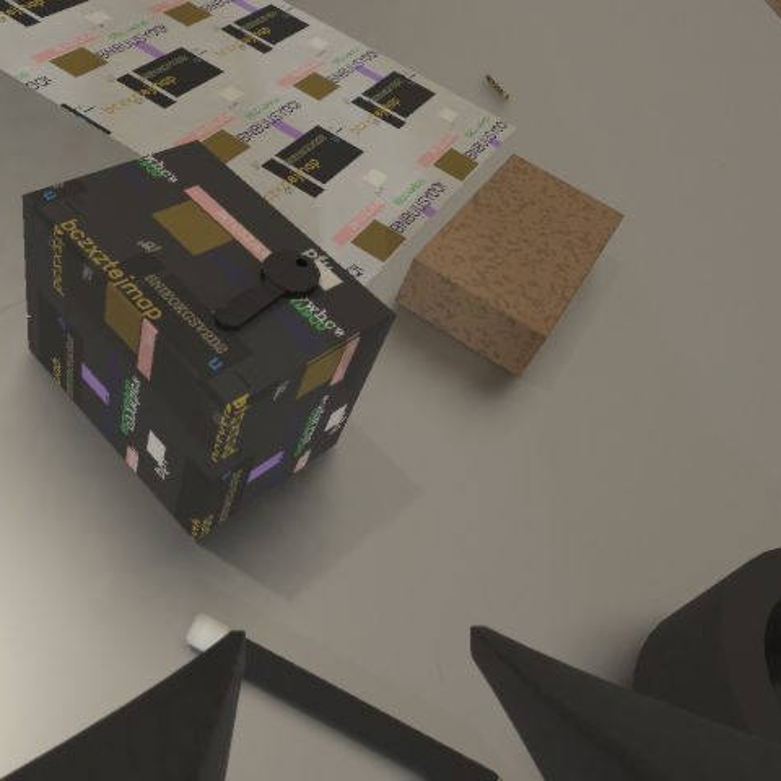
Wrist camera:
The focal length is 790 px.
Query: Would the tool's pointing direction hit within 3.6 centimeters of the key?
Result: no
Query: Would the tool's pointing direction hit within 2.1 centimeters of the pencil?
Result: no
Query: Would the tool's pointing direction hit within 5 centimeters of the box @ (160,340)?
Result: no
